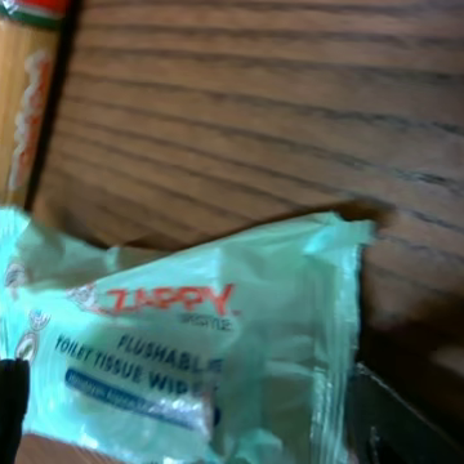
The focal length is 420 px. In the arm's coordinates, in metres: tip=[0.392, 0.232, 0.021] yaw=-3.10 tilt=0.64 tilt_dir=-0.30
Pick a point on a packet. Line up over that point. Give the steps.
Packet: pixel (187, 346)
Going straight down, the gripper lands at: (208, 364)
Error right in the picture ≈ -0.007 m
Error up in the picture ≈ 0.002 m
Picture right, in the arm's axes = (cos(yaw), sin(yaw)) = (cos(-3.10), sin(-3.10)) = (-0.999, -0.042)
Picture up, in the arm's axes = (-sin(yaw), cos(yaw)) = (0.042, -0.999)
Move = error right · picture right + error up · picture up = -0.007 · (-0.999, -0.042) + 0.002 · (0.042, -0.999) = (0.007, -0.002) m
Goal = tip + move = (0.392, 0.232) + (0.007, -0.002) = (0.399, 0.230) m
Length of the move = √(0.007² + (-0.002)²) = 0.007 m
Lined up before moving (within 0.02 m)? 0.007 < 0.02, so yes
